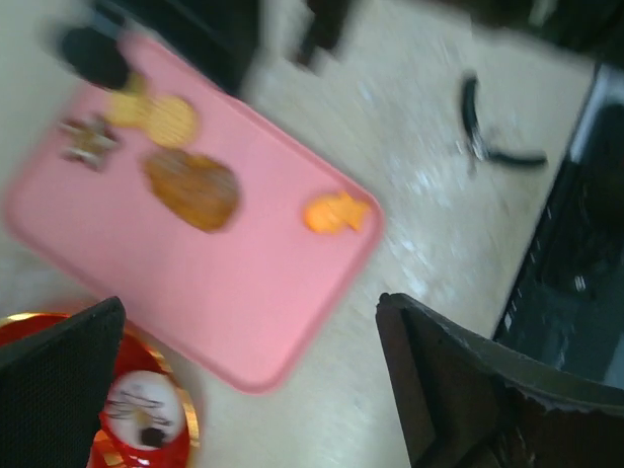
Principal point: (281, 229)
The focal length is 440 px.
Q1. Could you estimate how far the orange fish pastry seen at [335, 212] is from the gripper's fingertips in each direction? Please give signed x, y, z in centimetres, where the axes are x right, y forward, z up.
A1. 5.9, 26.0, 4.1

